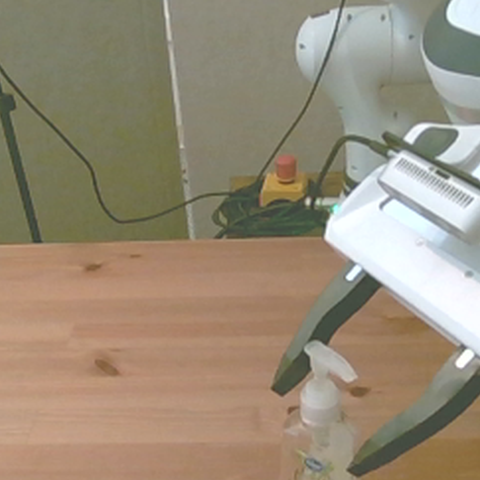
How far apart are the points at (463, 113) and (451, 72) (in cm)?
4.0
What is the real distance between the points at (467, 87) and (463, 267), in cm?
12.7
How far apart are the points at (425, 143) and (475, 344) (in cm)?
14.7
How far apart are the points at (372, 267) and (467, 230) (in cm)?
6.6
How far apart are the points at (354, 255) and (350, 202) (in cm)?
4.2
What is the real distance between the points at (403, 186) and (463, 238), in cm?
6.3
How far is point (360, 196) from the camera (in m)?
0.538
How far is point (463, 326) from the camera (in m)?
0.448
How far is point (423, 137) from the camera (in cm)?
51.5
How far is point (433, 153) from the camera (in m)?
0.501
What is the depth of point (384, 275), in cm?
49.9
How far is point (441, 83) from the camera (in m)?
0.522
